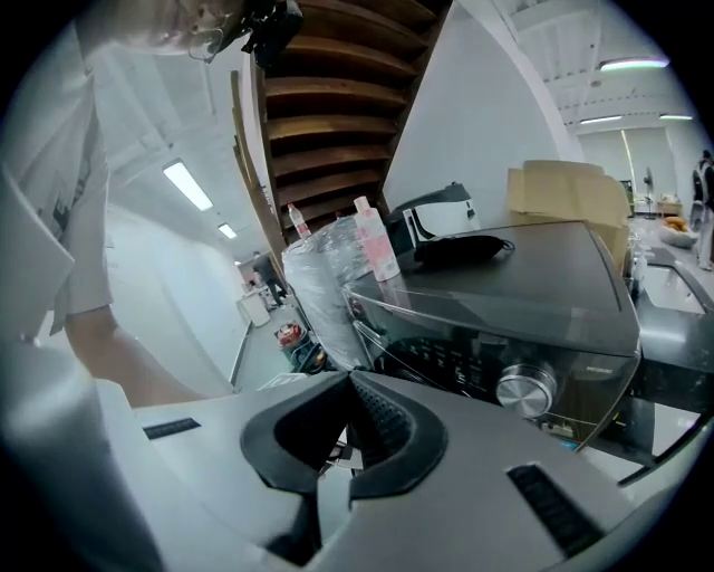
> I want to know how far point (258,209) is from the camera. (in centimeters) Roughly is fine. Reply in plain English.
I'd estimate 139 cm.
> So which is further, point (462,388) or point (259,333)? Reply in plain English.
The farther one is point (259,333).
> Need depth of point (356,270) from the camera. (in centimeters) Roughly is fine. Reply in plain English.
That's 85 cm.
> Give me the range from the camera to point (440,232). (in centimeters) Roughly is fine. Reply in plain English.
Its depth is about 103 cm.
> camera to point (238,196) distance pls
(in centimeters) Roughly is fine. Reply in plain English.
Depth: 246 cm.
